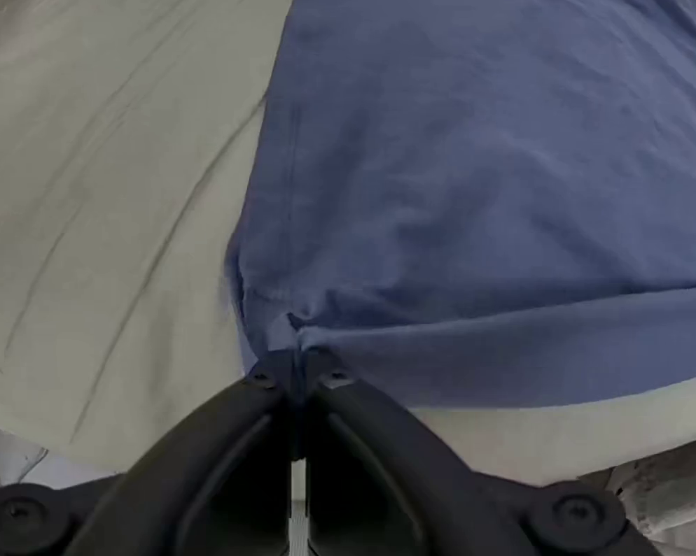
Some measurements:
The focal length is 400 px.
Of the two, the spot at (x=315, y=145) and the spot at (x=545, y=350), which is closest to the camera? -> The spot at (x=545, y=350)
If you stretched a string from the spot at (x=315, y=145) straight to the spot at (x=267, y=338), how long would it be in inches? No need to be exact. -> 4 inches
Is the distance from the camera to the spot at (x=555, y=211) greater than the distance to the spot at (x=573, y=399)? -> Yep
